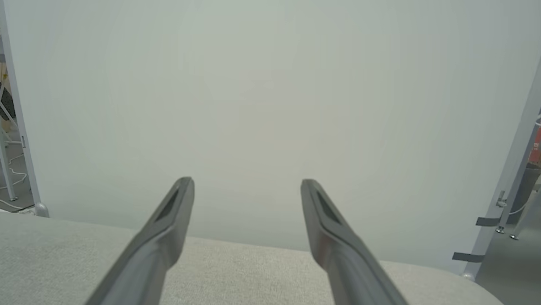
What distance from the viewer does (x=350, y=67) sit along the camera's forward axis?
0.566m

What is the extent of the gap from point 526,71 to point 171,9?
27.71 inches

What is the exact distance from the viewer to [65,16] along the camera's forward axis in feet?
1.932

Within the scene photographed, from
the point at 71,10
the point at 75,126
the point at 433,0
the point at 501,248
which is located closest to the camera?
the point at 433,0

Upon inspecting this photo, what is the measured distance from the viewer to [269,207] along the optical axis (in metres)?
0.662

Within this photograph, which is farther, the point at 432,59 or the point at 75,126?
the point at 75,126

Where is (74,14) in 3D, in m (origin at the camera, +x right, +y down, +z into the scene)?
(-0.464, -0.329, 0.586)

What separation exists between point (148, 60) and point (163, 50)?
0.152 ft

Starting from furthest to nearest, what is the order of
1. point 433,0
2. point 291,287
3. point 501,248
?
point 501,248, point 433,0, point 291,287

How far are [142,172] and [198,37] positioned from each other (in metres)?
0.368

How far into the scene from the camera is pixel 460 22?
0.528 m

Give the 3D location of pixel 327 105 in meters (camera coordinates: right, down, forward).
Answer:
(0.116, -0.097, 0.589)

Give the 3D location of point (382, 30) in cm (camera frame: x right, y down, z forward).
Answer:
(21.0, -23.0, 54.4)

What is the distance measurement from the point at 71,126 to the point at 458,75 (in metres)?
0.903

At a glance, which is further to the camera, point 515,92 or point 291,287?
point 515,92

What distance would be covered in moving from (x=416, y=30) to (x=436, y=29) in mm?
35

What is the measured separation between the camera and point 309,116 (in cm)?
59.8

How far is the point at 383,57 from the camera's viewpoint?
0.556 m

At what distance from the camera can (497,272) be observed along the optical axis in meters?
1.232

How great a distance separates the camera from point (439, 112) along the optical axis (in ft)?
1.884

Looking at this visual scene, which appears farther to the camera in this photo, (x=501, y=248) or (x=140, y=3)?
(x=501, y=248)

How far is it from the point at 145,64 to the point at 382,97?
0.522m

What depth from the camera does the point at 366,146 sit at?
60.5 cm
